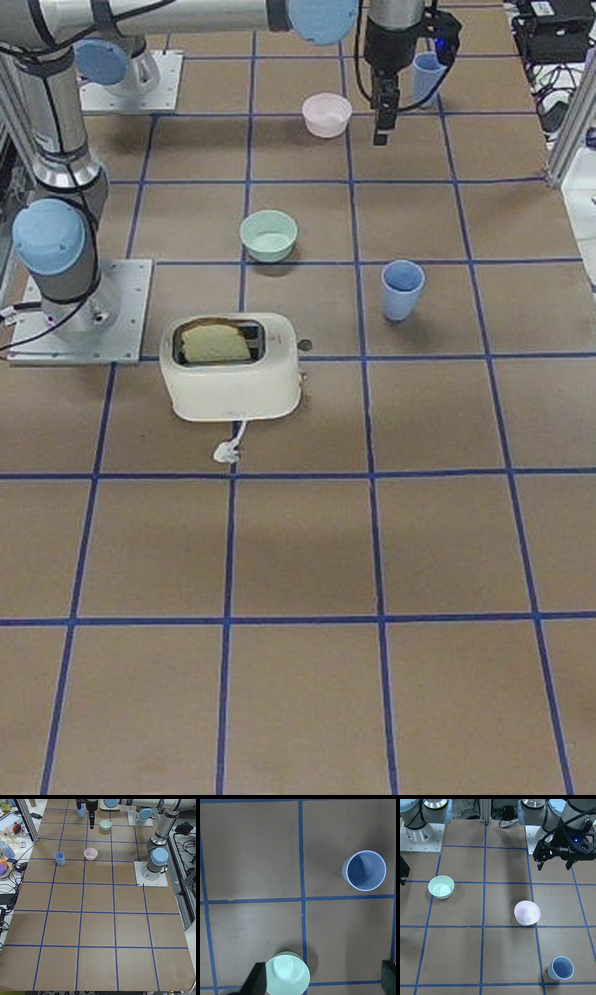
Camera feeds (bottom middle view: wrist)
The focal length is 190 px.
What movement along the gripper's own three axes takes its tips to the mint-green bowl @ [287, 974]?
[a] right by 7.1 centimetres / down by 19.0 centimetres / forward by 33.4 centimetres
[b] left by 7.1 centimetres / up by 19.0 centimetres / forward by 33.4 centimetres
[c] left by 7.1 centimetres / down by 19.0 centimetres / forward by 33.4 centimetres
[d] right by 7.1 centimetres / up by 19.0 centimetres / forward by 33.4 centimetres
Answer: c
